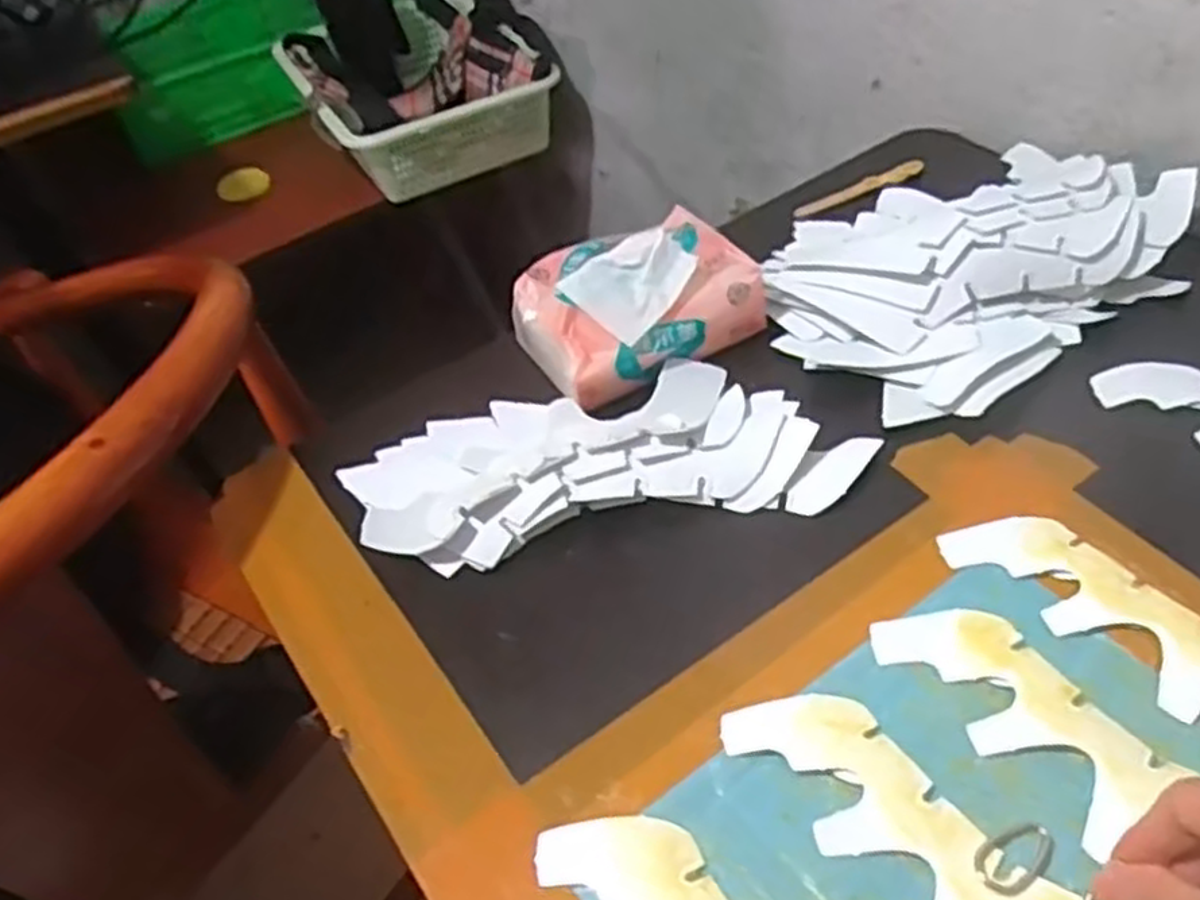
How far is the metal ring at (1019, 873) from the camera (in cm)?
36.5
